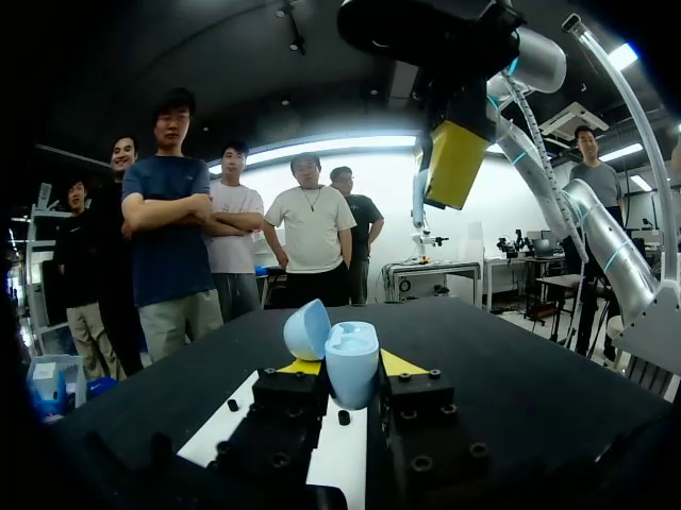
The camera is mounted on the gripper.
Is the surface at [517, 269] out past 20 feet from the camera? no
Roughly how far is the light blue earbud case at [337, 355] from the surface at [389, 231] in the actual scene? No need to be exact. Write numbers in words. ten feet
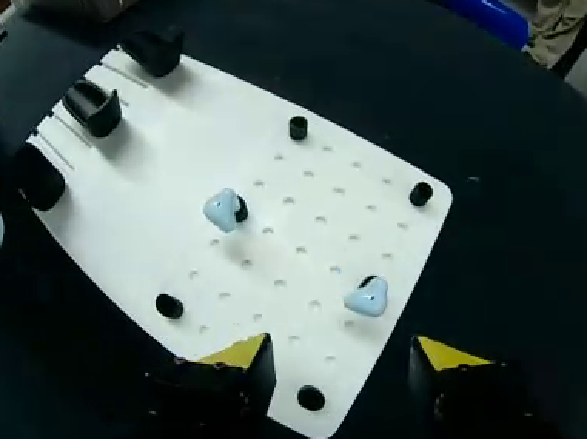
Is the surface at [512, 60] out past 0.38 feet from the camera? yes
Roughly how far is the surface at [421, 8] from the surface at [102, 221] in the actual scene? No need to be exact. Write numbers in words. one foot
